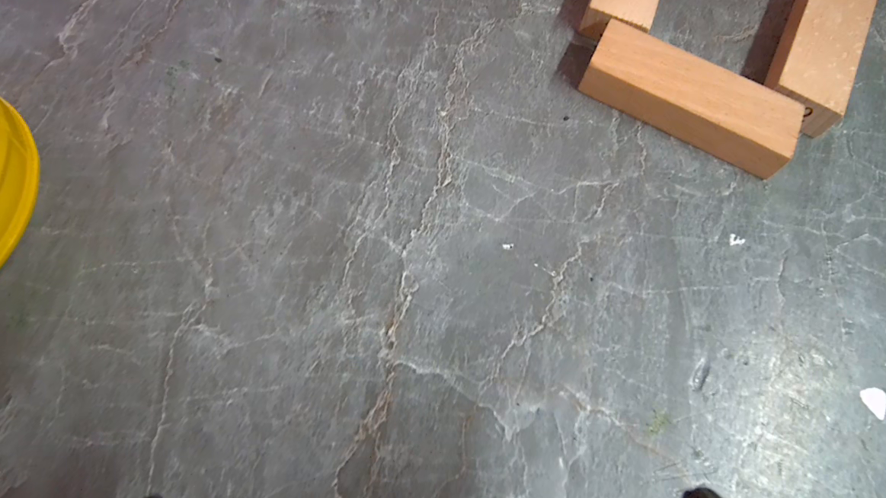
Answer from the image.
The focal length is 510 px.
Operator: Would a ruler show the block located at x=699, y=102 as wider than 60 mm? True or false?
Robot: False.
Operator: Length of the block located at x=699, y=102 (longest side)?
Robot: Measured end to end, the block located at x=699, y=102 is approximately 76 mm.
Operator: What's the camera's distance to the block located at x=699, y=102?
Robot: The depth of the block located at x=699, y=102 is 186 mm.
